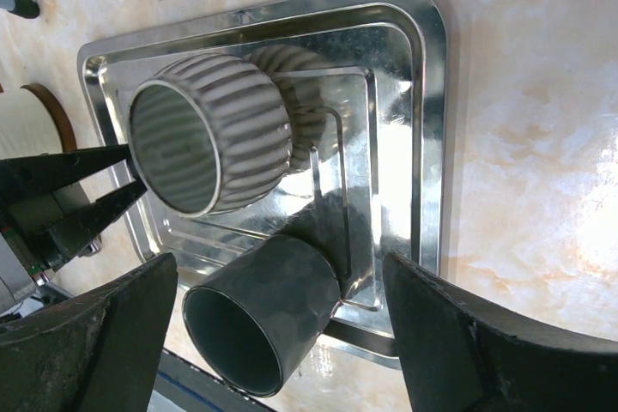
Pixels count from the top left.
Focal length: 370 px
For the next grasp on the brown coaster at <35, 87>, shift left or shift right?
Answer:
left
How far laterally do the gripper fingers have to travel to be aligned with the ribbed grey cup at <209, 118>? Use millimeters. Roughly is fine.
Answer:
left: 39
Please say if the steel tray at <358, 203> is on the left or right of the tool.
Answer:
right
